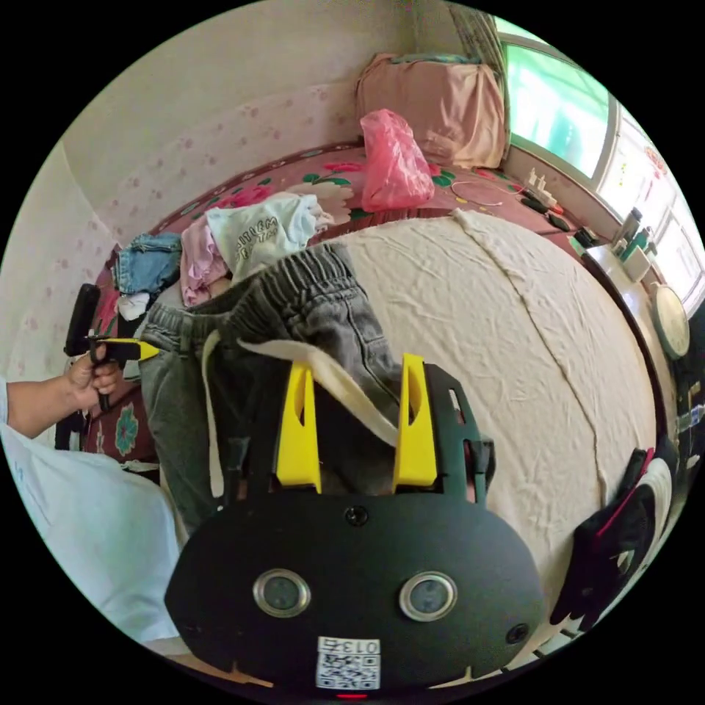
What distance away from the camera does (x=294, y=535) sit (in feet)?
0.13

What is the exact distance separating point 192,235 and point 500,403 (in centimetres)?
82.2

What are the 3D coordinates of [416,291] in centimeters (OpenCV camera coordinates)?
(11.4, -12.3, 35.1)

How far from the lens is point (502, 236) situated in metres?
0.39

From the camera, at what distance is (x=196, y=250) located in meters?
0.43

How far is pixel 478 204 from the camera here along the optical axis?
579 millimetres

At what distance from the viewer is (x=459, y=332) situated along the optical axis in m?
0.31

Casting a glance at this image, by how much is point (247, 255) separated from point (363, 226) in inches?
11.66

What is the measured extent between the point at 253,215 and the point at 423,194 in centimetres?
53.8

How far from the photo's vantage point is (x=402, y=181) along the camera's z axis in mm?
493

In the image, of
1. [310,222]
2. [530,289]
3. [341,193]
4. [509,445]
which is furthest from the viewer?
[341,193]

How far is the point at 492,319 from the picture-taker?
312mm

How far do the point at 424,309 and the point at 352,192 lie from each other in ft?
2.30

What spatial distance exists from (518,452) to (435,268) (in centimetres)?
35.6

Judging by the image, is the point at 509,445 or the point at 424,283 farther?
the point at 424,283

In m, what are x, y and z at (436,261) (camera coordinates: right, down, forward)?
(0.171, -0.198, 0.372)

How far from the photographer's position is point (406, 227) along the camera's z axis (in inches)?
16.62

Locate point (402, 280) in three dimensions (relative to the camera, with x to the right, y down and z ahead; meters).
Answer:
(0.092, -0.146, 0.362)

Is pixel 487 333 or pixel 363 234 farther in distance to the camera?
pixel 363 234

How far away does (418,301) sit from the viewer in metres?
0.34

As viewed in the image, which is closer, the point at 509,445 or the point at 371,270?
the point at 509,445

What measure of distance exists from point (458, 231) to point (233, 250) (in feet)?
1.89

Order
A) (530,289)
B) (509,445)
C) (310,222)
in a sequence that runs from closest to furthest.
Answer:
(509,445)
(530,289)
(310,222)
